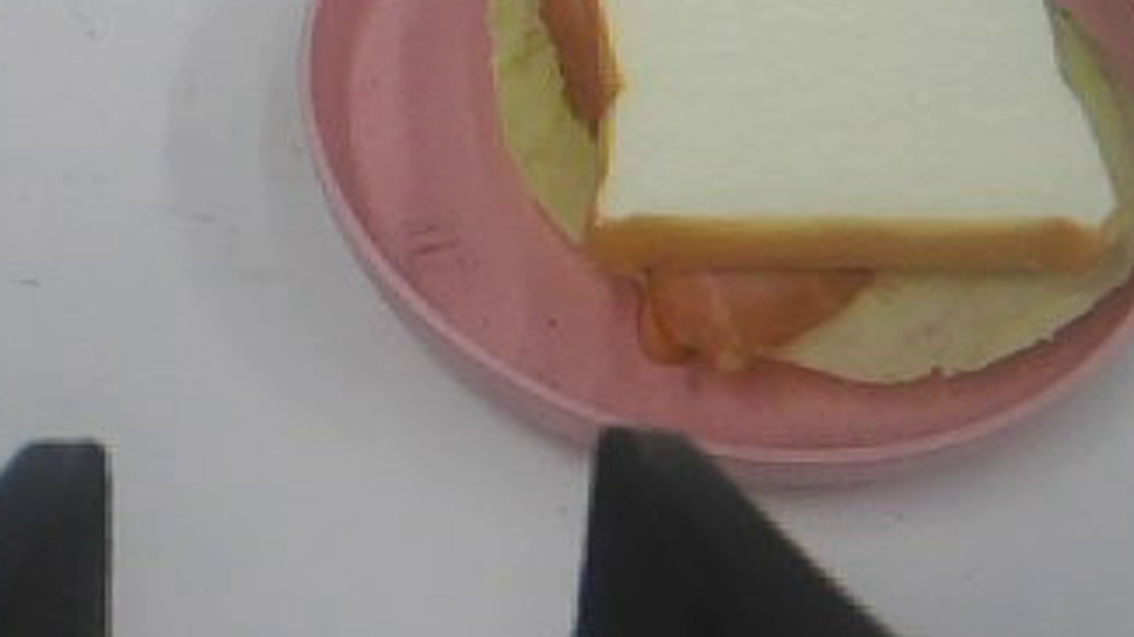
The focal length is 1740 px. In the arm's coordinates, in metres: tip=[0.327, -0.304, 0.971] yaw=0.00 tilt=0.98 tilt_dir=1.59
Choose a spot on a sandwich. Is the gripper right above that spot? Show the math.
Sandwich: at (817, 54)
Spot straight below the gripper: below the image
Gap right in the image: about 0.107 m
Gap up in the image: about 0.194 m
Image right, in the arm's axes = (cos(yaw), sin(yaw)) = (cos(0.00), sin(0.00)) = (1.000, 0.000)
Image up, in the arm's axes = (-sin(yaw), cos(yaw)) = (0.000, 1.000)
Move = gap right * image right + gap up * image up = 0.107 * (1.000, 0.000) + 0.194 * (0.000, 1.000) = (0.107, 0.194) m
New position = tip + move = (0.327, -0.304) + (0.107, 0.194) = (0.434, -0.110) m
Distance to move = sqrt(0.107^2 + 0.194^2) = 0.222 m
Lined up (within 0.02 m)? 0.222 >= 0.02, so no
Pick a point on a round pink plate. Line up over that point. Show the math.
Round pink plate: at (397, 85)
Spot straight below the gripper: below the image
Gap right in the image: about 0.013 m
Gap up in the image: about 0.221 m
Image right, in the arm's axes = (cos(yaw), sin(yaw)) = (cos(0.00), sin(0.00)) = (1.000, 0.000)
Image up, in the arm's axes = (-sin(yaw), cos(yaw)) = (0.000, 1.000)
Move = gap right * image right + gap up * image up = 0.013 * (1.000, 0.000) + 0.221 * (0.000, 1.000) = (0.013, 0.221) m
New position = tip + move = (0.327, -0.304) + (0.013, 0.221) = (0.340, -0.083) m
Distance to move = sqrt(0.013^2 + 0.221^2) = 0.221 m
Lined up to begin with (within 0.02 m)? 0.221 >= 0.02, so no
